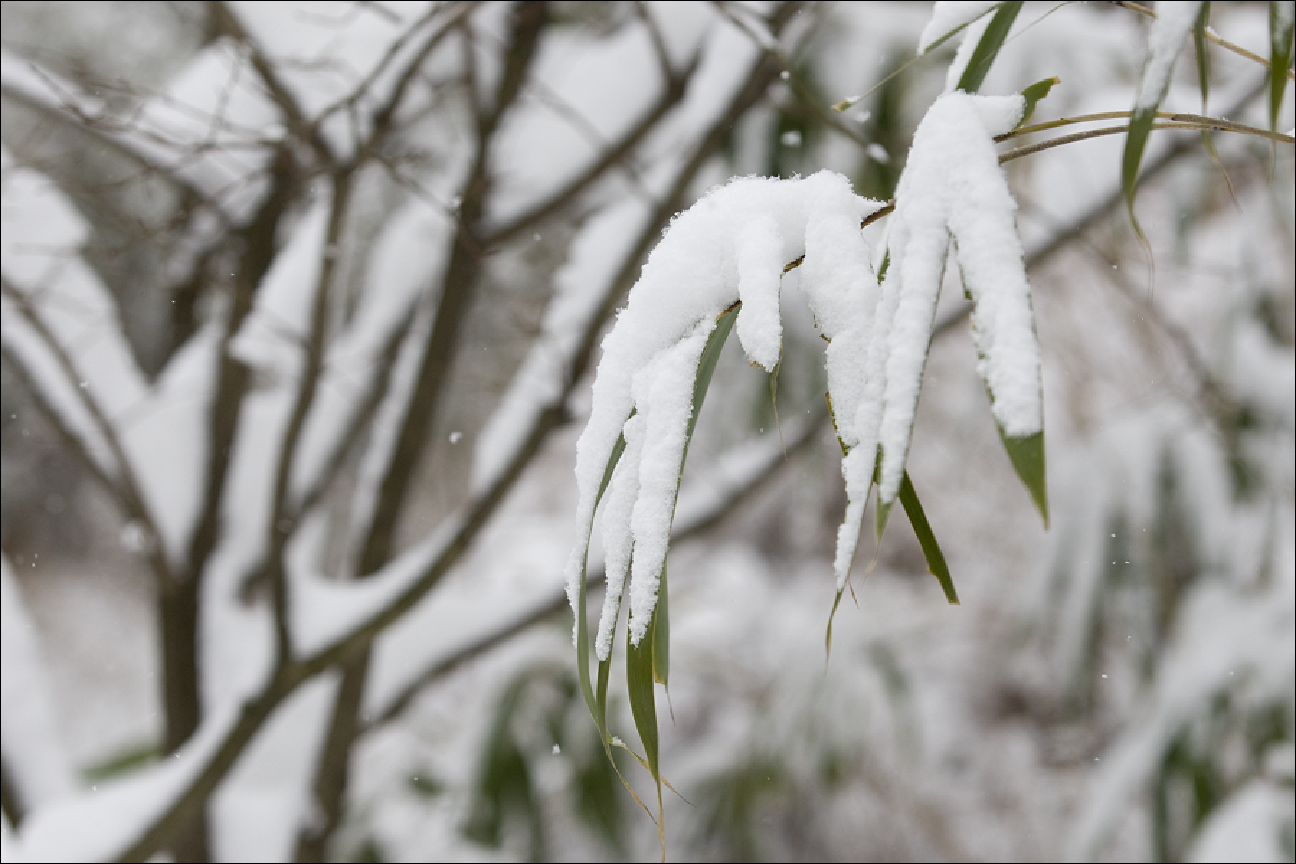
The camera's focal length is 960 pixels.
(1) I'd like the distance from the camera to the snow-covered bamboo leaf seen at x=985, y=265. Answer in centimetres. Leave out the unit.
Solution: 28.4
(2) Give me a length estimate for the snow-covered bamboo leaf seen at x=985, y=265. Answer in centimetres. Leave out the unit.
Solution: 12.5
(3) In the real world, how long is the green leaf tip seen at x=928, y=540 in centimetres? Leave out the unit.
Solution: 4.7
